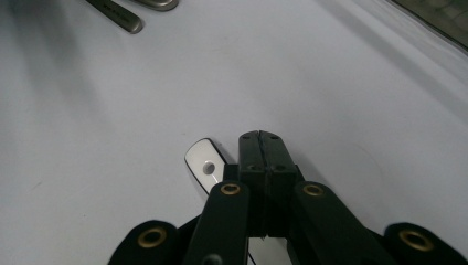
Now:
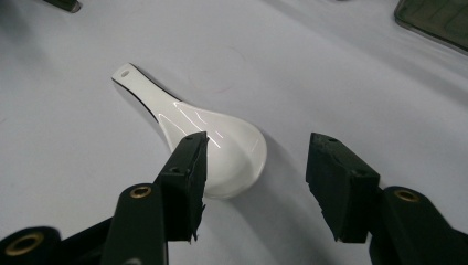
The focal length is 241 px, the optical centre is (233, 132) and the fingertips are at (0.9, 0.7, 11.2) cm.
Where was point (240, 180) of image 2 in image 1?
out of view
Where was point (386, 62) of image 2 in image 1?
out of view
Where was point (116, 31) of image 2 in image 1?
[189, 77]
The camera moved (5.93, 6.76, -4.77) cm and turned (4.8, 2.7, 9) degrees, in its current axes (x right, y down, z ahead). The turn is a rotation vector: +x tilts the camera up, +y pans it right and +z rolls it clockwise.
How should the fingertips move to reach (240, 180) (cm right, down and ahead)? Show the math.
In image 1: out of view, so can't triangulate
Estimated depth ≈ 11.6 cm
Right of the camera = (x − centre x) × depth ÷ focal length = (240 − 233) × 11.6 ÷ 241 = 0.3 cm
Down from the camera = (y − centre y) × depth ÷ focal length = (180 − 132) × 11.6 ÷ 241 = 2.3 cm
From the fingertips = (right, down, depth) − fingertips = (0.3, 2.3, 11.6) − (0.9, 0.7, 11.2) = (-0.6, 1.6, 0.4) cm
Between the fingers? maybe
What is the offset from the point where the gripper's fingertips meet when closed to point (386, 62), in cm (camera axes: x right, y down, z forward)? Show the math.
In image 1: out of view, so can't triangulate
Estimated depth ≈ 13.7 cm
Right of the camera = (x − centre x) × depth ÷ focal length = (386 − 233) × 13.7 ÷ 241 = 8.7 cm
Down from the camera = (y − centre y) × depth ÷ focal length = (62 − 132) × 13.7 ÷ 241 = -4.0 cm
From the fingertips = (right, down, depth) − fingertips = (8.7, -4.0, 13.7) − (0.9, 0.7, 11.2) = (7.8, -4.7, 2.5) cm
Between the fingers? no
